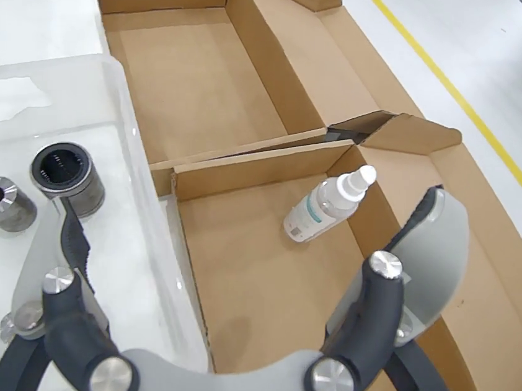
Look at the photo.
Query: how wide the bottle at x=335, y=199 is?
Result: 0.04 m.
